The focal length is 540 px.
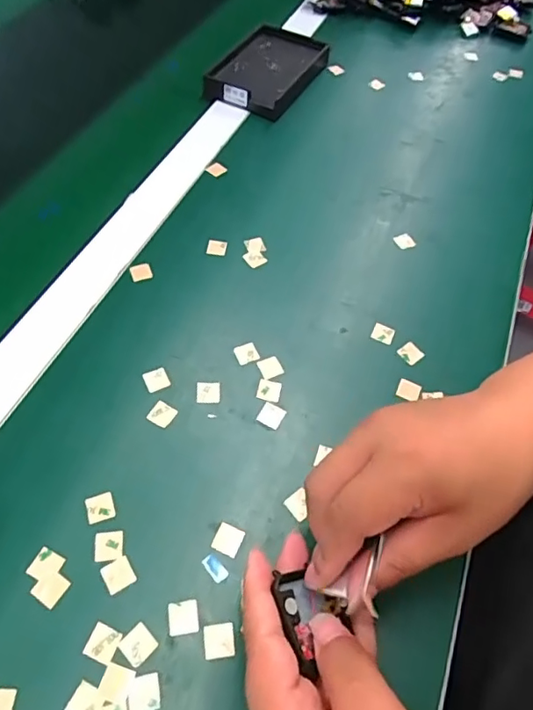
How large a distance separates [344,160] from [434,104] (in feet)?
0.54

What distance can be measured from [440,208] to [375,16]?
0.35m

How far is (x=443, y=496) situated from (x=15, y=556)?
235 millimetres

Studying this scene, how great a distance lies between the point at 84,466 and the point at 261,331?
15.4 cm

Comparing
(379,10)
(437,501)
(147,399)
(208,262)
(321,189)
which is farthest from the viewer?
(379,10)

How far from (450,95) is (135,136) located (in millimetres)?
359

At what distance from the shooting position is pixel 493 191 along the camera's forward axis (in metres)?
0.53

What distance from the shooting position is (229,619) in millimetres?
302

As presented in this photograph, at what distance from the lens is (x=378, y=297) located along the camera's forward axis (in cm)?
43.7

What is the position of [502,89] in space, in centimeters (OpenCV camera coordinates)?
(28.2, -31.7, 62.5)

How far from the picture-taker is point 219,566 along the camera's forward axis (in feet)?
1.03

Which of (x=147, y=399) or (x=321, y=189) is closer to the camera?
(x=147, y=399)

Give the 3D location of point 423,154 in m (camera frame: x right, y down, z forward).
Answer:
(0.161, -0.206, 0.539)

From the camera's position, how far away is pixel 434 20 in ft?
2.23

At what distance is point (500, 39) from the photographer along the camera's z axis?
677 millimetres

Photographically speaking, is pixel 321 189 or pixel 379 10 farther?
pixel 379 10

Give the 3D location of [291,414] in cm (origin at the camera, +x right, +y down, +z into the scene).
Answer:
(1.7, 4.0, 37.1)

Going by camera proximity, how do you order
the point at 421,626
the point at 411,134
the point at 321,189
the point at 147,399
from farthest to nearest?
the point at 411,134, the point at 321,189, the point at 147,399, the point at 421,626

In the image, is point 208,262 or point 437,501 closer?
point 437,501

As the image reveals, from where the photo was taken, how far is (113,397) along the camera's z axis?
362mm

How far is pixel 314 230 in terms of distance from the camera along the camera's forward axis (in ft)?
1.52

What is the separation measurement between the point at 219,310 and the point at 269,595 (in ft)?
0.69

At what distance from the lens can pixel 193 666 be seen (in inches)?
11.41
